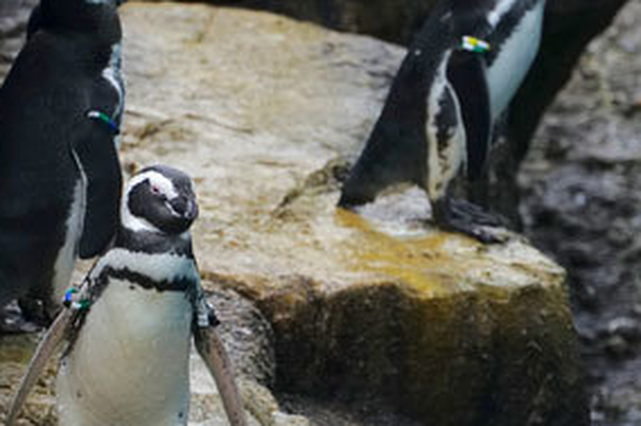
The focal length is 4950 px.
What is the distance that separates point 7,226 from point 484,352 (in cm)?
203

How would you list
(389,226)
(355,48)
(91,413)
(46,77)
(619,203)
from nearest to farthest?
1. (91,413)
2. (46,77)
3. (389,226)
4. (355,48)
5. (619,203)

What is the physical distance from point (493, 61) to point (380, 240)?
0.78 meters

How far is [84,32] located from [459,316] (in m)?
1.65

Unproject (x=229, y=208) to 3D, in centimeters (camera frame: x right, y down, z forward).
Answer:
(-24, -1, 1317)

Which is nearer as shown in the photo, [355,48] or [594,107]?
[355,48]

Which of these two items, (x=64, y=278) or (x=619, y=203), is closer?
(x=64, y=278)

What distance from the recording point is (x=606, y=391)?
17.5 meters

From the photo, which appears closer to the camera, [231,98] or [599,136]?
[231,98]

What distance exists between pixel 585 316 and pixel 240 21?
232 centimetres

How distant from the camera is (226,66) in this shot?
51.8ft

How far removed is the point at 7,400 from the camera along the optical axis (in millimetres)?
9771

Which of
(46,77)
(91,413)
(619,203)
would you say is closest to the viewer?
(91,413)

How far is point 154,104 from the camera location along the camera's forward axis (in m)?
14.9

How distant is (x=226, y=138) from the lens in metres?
14.5

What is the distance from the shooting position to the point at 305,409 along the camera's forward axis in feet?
39.2

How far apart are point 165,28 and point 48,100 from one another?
555 cm

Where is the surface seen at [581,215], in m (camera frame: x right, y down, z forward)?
(1.01, 0.01, 19.18)

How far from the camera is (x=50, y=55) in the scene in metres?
11.0

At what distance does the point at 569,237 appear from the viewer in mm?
19055

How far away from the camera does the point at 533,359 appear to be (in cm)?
1264

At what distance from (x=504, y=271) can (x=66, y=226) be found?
2.26 metres

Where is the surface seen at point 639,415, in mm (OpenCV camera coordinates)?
(1091, 695, 16943)
